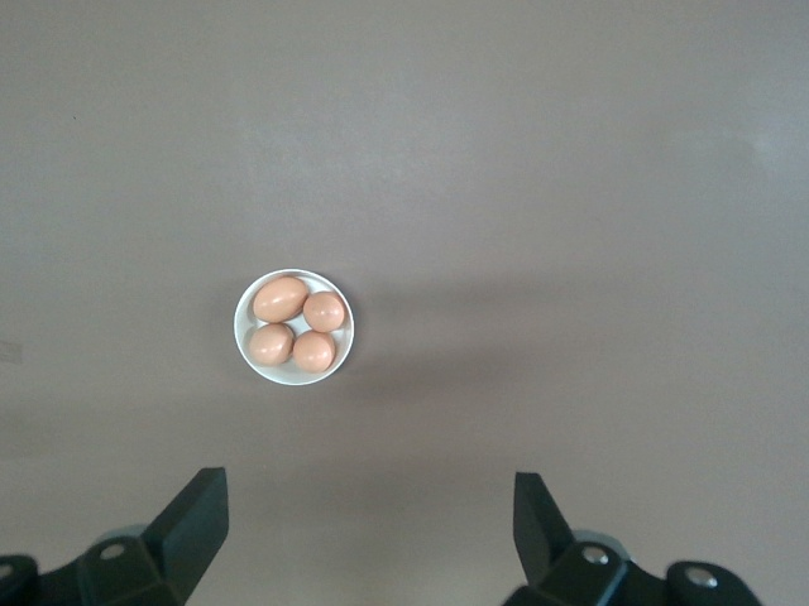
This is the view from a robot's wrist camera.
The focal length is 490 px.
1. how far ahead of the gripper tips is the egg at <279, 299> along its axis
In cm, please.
about 33.4cm
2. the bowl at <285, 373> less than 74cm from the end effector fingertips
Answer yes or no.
yes
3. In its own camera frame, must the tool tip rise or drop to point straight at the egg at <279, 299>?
up
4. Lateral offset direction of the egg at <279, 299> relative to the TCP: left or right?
left
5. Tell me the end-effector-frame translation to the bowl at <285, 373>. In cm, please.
11.2cm left, 5.0cm down and 33.7cm forward
